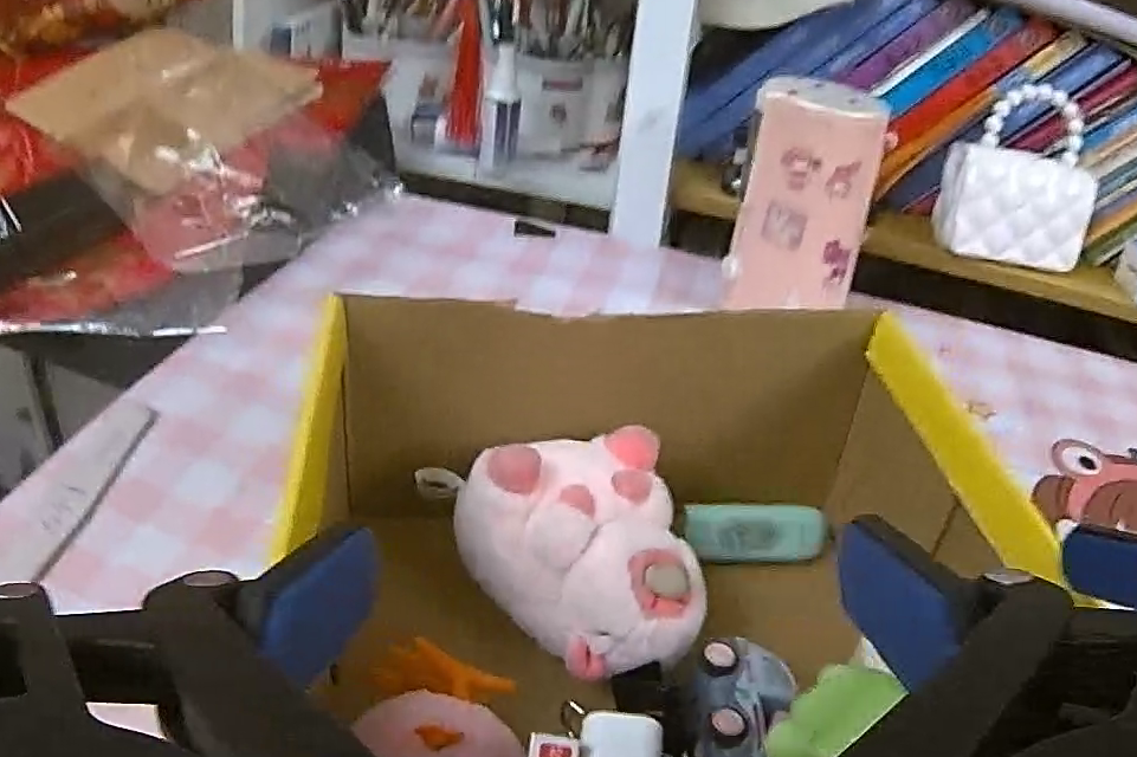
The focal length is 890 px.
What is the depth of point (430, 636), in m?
0.338
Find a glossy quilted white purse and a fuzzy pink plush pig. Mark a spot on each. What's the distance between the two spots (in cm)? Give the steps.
Glossy quilted white purse: at (1018, 207), depth ≈ 63.1 cm
Fuzzy pink plush pig: at (577, 544), depth ≈ 31.0 cm
Difference across the image ≈ 36.8 cm
Depth difference = 63.1 - 31.0 = 32.1 cm
Distance = sqrt(difference across the image^2 + depth difference^2) = sqrt(36.8^2 + 32.1^2) = 48.8 cm
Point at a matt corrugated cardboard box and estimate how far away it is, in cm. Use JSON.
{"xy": [609, 379], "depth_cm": 37.2}
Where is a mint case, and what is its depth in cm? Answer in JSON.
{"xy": [751, 535], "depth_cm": 38.6}
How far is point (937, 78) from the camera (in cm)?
66.6
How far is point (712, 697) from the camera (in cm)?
28.2
